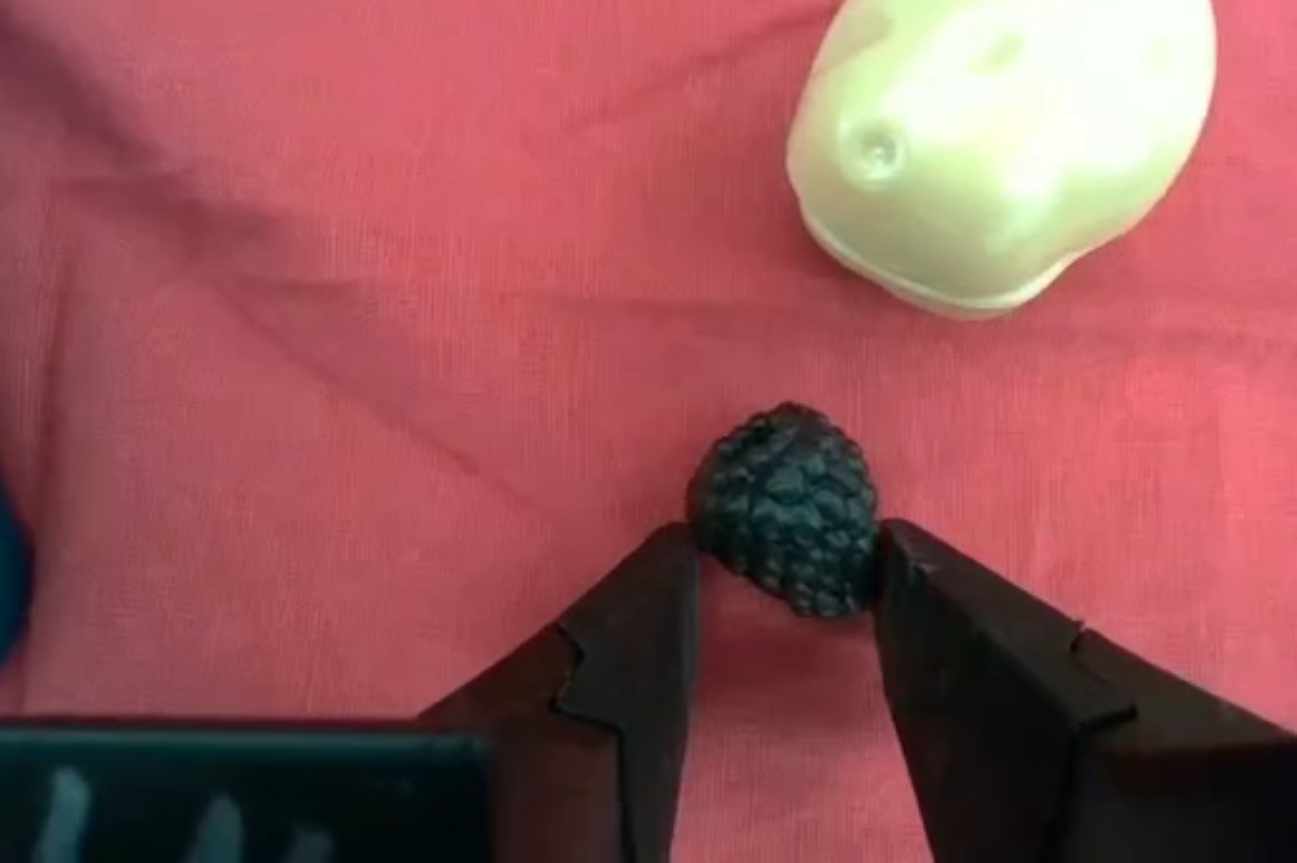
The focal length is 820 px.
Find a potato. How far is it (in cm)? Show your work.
Pixel: (1003, 122)
Endpoints: (788, 136), (1197, 136)
Size in the image = 1197 − 788 = 409 px
True size ≈ 4.9 cm
Distance from the camera = focal length × true size ÷ size in the image = 820 × 4.9 ÷ 409 = 9.8 cm
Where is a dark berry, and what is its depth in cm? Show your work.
Pixel: (783, 508)
Endpoints: (755, 581), (846, 436)
Size in the image = √((846 − 755)² + (581 − 436)²) = 171 px
True size ≈ 2.2 cm
Distance from the camera = focal length × true size ÷ size in the image = 820 × 2.2 ÷ 171 = 10.5 cm
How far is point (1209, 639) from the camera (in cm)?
11.8
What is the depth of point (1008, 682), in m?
0.065
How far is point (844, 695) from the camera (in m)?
0.112
